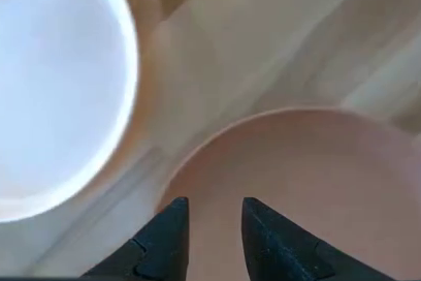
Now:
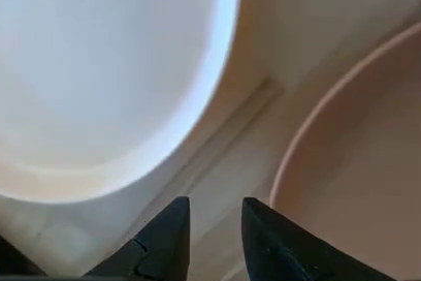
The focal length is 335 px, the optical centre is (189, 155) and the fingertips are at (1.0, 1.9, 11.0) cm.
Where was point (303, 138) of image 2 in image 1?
[178, 176]
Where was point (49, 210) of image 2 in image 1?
out of view
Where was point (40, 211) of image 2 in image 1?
out of view
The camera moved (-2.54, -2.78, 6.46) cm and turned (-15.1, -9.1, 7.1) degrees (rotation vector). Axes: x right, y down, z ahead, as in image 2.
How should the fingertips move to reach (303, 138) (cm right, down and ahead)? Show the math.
Same point in image 1: (178, 176)
Lens distortion: small
With the camera's turn undone = (178, 176) rotated by (15.1, 9.1, -7.1) degrees = (229, 84)
Shift in x = 229 - 303 = -74 px
Pixels from centre = 229 - 189 = 40 px
Depth = (focal length * move right - pixels from centre * move ahead) / shift = (335 * (-2.54) - 40 * 6.46) / (-74) = (-850.9 - 258.4) / (-74) = -1109.3 / (-74) = 15.0 cm
Right of the camera = (x - centre x) * depth / focal length = (303 - 189) * 15.0 / 335 = 5.1 cm
Down from the camera = (y - centre y) * depth / focal length = (138 - 155) * 15.0 / 335 = -0.8 cm
From the fingertips = (right, down, depth) - fingertips = (5.1, -0.8, 15.0) - (1.0, 1.9, 11.0) = (4.1, -2.7, 4.0) cm
Between the fingers? no
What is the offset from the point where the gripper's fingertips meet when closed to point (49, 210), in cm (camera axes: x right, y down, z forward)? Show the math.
Same point in image 1: out of view, so can't triangulate
Estimated depth ≈ 19.2 cm
Right of the camera = (x - centre x) * depth / focal length = (49 - 189) * 19.2 / 335 = -8.0 cm
Down from the camera = (y - centre y) * depth / focal length = (210 - 155) * 19.2 / 335 = 3.2 cm
From the fingertips = (right, down, depth) - fingertips = (-8.0, 3.2, 19.2) - (1.0, 1.9, 11.0) = (-9.0, 1.3, 8.2) cm
Between the fingers? no
